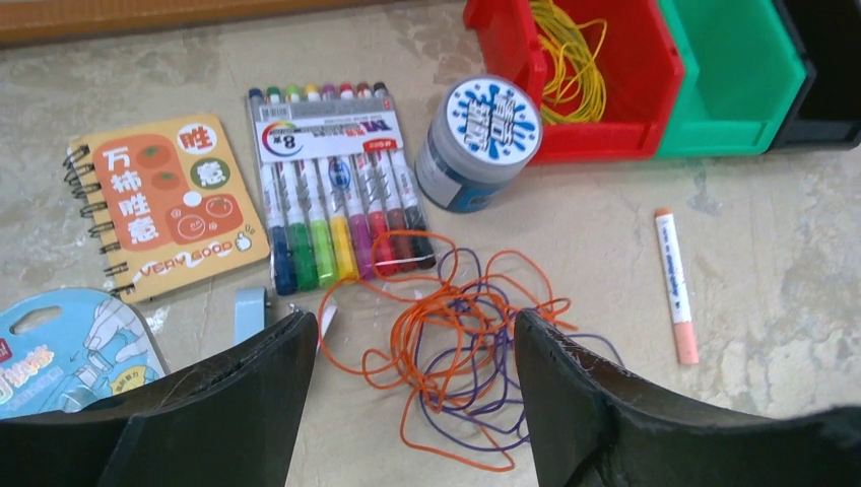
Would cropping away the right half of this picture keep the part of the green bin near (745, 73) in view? no
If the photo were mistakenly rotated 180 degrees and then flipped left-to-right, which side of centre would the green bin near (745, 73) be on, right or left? right
